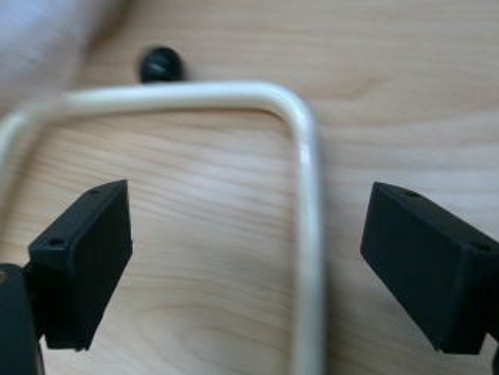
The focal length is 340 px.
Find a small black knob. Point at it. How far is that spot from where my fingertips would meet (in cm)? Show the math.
Where the fingertips would meet: at (239, 207), depth ≈ 11.2 cm
Small black knob: at (161, 64), depth ≈ 16.9 cm
Ahead = object depth - fingertip depth = 16.9 - 11.2 = 5.7 cm
Right of the fingertips ≈ -3.5 cm
Down from the fingertips ≈ -6.8 cm
Straight-line distance = sqrt(ahead^2 + right^2 + down^2) = sqrt(5.7^2 + (-3.5)^2 + (-6.8)^2) = 9.5 cm
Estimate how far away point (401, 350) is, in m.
0.112
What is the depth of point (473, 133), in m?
0.134
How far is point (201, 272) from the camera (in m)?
0.140
